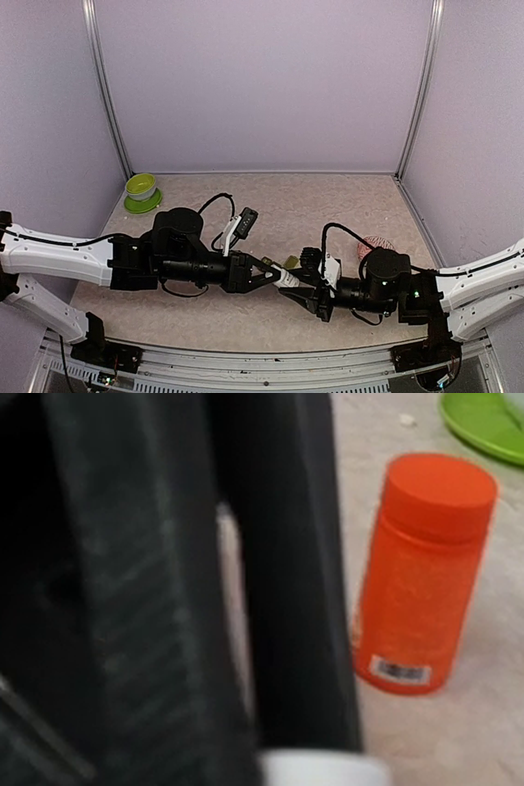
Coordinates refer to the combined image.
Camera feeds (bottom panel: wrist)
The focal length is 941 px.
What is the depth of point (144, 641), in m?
0.075
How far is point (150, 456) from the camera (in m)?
0.076
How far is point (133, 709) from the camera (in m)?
0.076
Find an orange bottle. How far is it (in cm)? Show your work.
Pixel: (425, 574)
Edge pixels: (394, 691), (448, 456)
Size in pixels = √((448 − 394)² + (691 − 456)²) = 241 px
Physical size ≈ 11.5 cm
Depth = focal length × physical size / size in pixels = 941 × 11.5 / 241 = 44.9 cm
